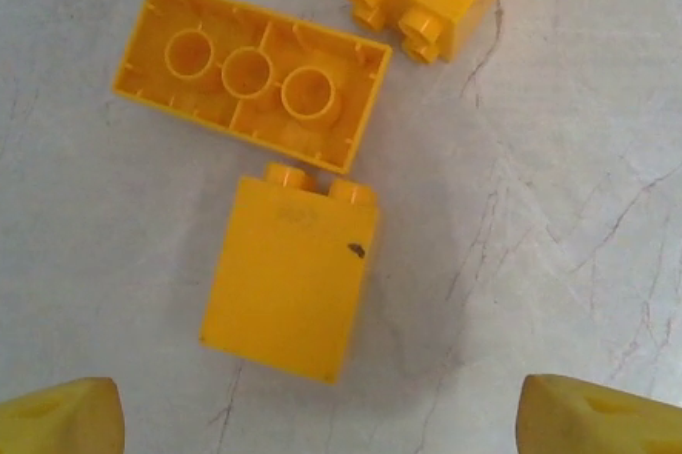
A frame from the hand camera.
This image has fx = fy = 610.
**Question:** From this photo, how wide is the yellow lego at (296,257)? Use a full sentence.
**Answer:** The yellow lego at (296,257) is roughly 3.2 cm across.

**Question:** Estimate depth: the yellow lego at (296,257). Use a full sentence.
**Answer:** The distance from the camera to the yellow lego at (296,257) comes out to 13.0 cm.

